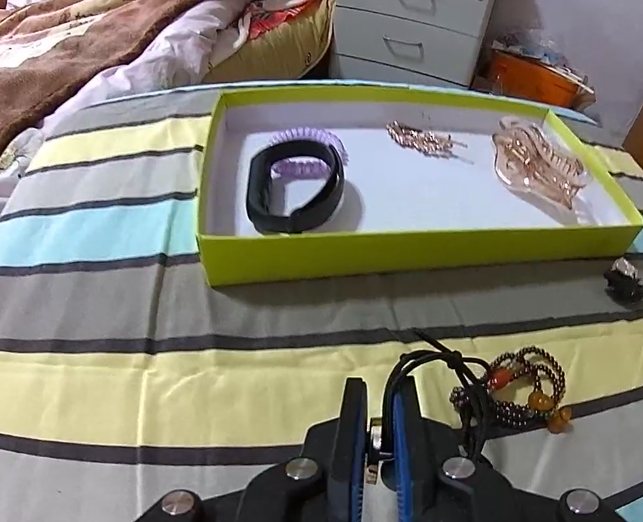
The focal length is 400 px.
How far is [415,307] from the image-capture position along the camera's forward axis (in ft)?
0.637

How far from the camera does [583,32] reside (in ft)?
3.223

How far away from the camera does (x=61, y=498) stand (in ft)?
0.399

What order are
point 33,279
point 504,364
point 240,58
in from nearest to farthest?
point 504,364
point 33,279
point 240,58

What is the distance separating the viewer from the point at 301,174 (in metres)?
0.250

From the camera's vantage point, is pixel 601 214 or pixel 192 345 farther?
pixel 601 214

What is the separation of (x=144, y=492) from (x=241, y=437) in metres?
0.049

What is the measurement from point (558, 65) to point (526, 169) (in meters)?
1.172

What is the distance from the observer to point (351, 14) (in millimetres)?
893

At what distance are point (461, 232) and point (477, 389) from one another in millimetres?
75

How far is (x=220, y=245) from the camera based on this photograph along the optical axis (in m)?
0.173

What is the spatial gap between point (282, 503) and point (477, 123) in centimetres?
32.0

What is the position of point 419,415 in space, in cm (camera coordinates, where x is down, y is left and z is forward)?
(3.9, -2.4, 9.3)

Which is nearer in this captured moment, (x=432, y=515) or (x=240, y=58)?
(x=432, y=515)

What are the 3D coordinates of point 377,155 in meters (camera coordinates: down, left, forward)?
(-0.074, -0.038, 0.273)

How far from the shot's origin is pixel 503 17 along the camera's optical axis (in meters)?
1.076

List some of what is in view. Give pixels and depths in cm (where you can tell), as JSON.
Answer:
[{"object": "black cord necklace", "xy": [435, 368]}, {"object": "purple spiral hair tie", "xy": [301, 170]}, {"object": "small gold hairpin", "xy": [422, 138], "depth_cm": 28.7}, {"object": "striped table", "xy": [121, 391], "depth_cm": 15.7}]

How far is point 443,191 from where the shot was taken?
25.2 cm
